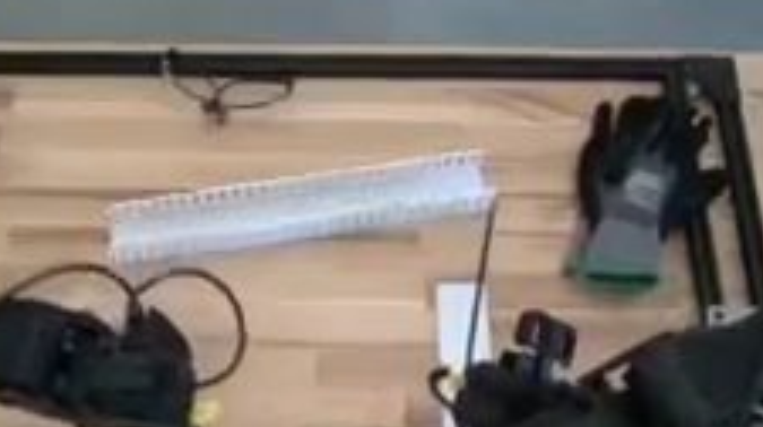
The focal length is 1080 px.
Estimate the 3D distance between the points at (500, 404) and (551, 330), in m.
0.097
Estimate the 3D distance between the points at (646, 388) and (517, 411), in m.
0.124
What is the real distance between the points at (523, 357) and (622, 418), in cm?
14.9
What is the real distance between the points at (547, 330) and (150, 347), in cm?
33.4
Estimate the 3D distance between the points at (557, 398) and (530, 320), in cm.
8.5
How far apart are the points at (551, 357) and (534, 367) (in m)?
0.020
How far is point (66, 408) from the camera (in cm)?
82.2
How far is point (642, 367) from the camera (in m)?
0.733
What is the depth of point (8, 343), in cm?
78.3
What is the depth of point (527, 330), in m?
0.889
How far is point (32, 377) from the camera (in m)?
0.788
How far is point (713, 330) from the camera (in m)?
0.721
